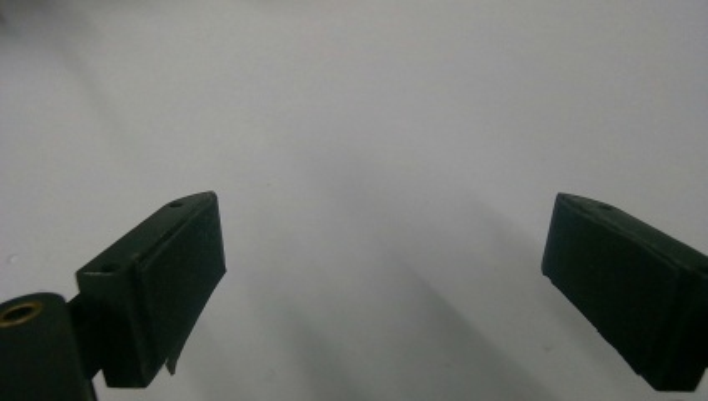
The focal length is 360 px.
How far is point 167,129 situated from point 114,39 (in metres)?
0.088

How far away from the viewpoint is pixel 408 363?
11.8 cm

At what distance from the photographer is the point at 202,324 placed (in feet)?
0.411

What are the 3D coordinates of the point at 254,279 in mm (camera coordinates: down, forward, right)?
(29, 133, -36)

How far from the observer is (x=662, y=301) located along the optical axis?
6.5 cm

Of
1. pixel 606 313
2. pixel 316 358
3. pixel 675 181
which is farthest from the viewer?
pixel 675 181

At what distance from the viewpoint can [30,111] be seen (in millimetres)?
180

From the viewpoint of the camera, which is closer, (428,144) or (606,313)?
(606,313)

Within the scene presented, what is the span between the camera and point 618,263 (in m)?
0.074

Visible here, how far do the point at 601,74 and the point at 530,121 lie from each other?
57 millimetres

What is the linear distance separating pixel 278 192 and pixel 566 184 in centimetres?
12.2

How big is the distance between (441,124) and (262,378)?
0.426 feet

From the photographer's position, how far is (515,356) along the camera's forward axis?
0.387ft

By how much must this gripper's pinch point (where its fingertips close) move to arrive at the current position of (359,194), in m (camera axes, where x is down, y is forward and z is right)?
(-0.011, 0.039, -0.006)

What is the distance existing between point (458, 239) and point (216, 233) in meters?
0.090

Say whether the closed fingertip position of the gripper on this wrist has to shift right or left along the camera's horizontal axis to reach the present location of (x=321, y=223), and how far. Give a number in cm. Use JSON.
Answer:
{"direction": "left", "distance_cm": 2.1}

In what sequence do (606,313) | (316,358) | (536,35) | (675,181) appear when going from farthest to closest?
(536,35) > (675,181) > (316,358) > (606,313)

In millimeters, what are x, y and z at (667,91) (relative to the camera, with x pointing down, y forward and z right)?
(-56, 181, 158)

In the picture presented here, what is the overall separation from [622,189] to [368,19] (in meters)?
0.162

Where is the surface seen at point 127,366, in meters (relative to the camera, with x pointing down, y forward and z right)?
(0.029, 0.063, -0.039)

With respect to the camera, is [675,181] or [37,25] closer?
[675,181]

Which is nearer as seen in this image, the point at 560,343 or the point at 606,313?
the point at 606,313

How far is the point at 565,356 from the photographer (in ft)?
0.386

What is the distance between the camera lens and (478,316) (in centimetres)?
12.5

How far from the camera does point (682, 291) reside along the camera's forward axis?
62mm

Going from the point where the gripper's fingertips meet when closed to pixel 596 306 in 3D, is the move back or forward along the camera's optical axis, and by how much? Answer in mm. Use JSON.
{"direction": "back", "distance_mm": 32}

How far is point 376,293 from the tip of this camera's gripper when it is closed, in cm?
3.0
